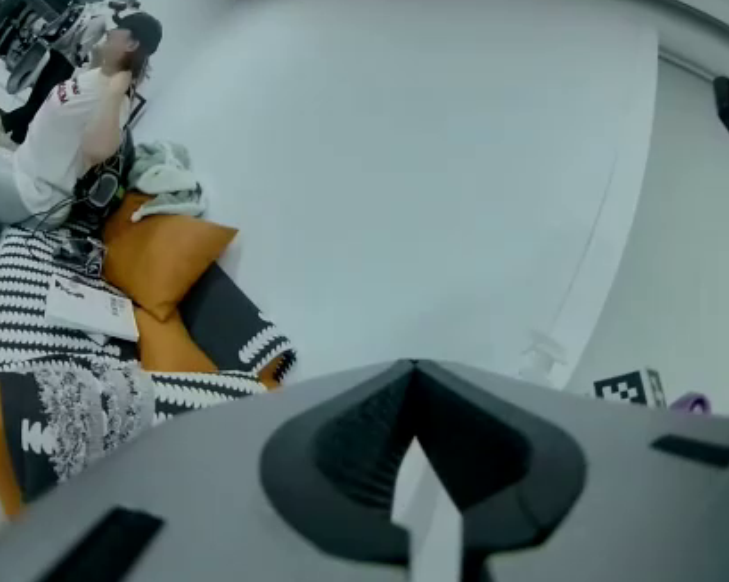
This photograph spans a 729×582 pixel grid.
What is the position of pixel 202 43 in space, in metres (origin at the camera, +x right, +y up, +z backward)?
(-1.922, 2.486, -1.989)

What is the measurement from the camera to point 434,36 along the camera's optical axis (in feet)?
2.671

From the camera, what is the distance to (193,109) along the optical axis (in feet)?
4.908

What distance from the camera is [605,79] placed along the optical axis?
50.4cm

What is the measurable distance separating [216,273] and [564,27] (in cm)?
172.3

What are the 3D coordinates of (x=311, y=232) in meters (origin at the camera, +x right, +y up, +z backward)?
(-0.177, 0.186, -0.866)

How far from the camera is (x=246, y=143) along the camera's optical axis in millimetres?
1115

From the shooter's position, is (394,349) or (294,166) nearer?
(394,349)

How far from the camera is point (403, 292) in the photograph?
0.711m

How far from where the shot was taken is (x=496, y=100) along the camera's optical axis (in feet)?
2.188

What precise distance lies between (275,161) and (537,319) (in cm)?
107.5

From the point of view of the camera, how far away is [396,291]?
0.721 meters

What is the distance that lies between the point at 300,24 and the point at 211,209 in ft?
4.610

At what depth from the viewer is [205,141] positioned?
1.286m

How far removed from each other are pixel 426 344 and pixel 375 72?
1077mm

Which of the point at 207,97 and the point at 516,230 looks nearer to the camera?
the point at 516,230

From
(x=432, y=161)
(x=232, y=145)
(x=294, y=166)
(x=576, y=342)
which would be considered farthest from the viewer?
(x=232, y=145)

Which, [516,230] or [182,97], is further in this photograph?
[182,97]

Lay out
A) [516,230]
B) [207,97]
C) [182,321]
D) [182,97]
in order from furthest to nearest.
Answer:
[182,97] > [207,97] > [182,321] > [516,230]

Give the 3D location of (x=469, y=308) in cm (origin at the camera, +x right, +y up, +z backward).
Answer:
(25.4, -5.1, -63.5)

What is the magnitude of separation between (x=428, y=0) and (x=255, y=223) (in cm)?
144.4

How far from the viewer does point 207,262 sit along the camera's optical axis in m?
0.917

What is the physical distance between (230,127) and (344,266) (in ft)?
3.591
